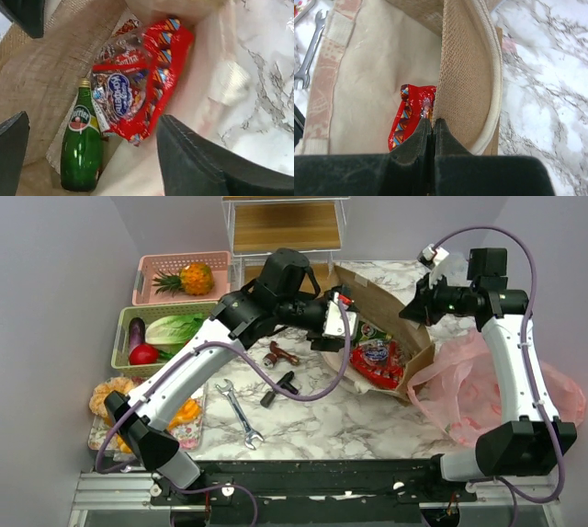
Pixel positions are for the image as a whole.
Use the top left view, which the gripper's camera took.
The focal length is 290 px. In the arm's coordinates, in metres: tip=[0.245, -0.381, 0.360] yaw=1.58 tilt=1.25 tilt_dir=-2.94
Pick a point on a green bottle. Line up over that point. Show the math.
Green bottle: at (81, 146)
Spot straight below the gripper: (219, 161)
Error right in the picture ≈ -0.204 m
Error up in the picture ≈ 0.029 m
Picture right, in the arm's axes = (cos(yaw), sin(yaw)) = (cos(1.58), sin(1.58)) = (-0.009, 1.000)
Picture up, in the arm's axes = (-sin(yaw), cos(yaw)) = (-1.000, -0.009)
Move = error right × picture right + error up × picture up = -0.204 × (-0.009, 1.000) + 0.029 × (-1.000, -0.009) = (-0.027, -0.204) m
Goal = tip + move = (0.245, -0.381) + (-0.027, -0.204) = (0.218, -0.585) m
Distance to move = √((-0.027)² + (-0.204)²) = 0.206 m
Lined up already (within 0.02 m)? 0.206 ≥ 0.02, so no
